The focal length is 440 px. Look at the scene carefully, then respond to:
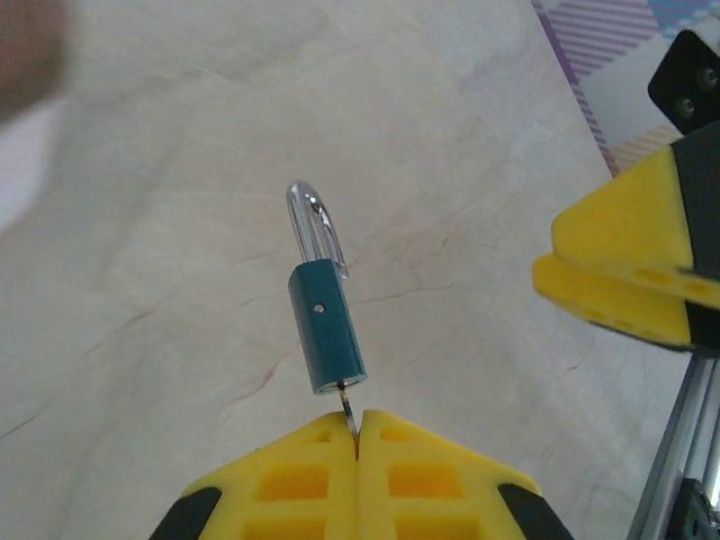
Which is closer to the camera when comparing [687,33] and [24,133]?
[24,133]

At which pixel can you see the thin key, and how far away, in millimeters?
(348, 406), 87 millimeters

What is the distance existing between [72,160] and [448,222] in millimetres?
199

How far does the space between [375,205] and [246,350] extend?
10.8cm

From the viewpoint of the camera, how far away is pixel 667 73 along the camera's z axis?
185mm

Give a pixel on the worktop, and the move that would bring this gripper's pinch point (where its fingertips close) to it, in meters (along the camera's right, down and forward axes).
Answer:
(169, 281), offset (-0.070, -0.031, 0.072)

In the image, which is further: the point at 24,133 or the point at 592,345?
the point at 592,345

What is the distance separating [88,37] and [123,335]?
0.117m

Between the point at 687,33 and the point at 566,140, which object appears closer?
the point at 687,33

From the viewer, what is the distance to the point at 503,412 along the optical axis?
0.261 m

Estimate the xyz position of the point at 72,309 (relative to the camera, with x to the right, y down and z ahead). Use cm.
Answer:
(-9.2, 1.3, 14.4)

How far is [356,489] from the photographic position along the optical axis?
6.3 centimetres

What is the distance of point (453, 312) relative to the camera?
0.257 metres

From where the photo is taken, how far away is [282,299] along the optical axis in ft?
0.630

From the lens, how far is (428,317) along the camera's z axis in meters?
0.244

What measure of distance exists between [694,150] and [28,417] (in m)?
0.204

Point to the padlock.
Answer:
(326,326)

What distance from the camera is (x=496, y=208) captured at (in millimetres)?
313

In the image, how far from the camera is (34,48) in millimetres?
157

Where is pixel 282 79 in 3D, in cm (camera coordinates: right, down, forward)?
(-3.6, -9.8, 22.4)
